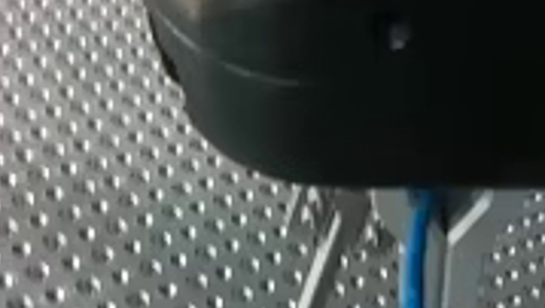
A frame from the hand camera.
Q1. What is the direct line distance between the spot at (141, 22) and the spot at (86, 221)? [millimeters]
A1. 189 mm

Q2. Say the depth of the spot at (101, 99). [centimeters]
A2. 49.2 cm

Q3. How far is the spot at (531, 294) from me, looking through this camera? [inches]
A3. 17.8 in

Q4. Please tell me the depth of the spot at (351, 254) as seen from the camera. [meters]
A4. 0.439 m

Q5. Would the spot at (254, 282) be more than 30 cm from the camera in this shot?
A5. Yes

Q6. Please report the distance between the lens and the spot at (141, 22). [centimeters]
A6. 56.8 cm

